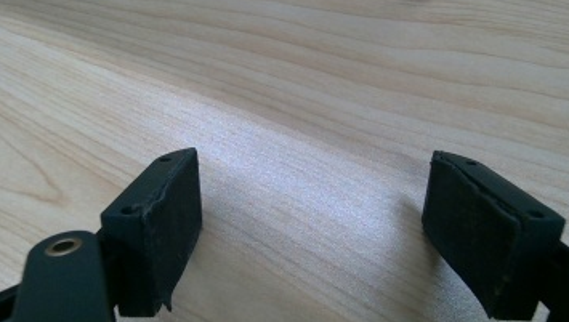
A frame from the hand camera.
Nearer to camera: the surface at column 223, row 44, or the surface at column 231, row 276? surface at column 231, row 276
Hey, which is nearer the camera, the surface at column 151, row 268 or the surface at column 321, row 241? surface at column 151, row 268
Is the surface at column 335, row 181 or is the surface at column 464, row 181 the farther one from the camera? surface at column 335, row 181
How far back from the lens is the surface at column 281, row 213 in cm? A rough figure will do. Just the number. 11
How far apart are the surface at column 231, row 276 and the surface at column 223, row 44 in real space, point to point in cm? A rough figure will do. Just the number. 9
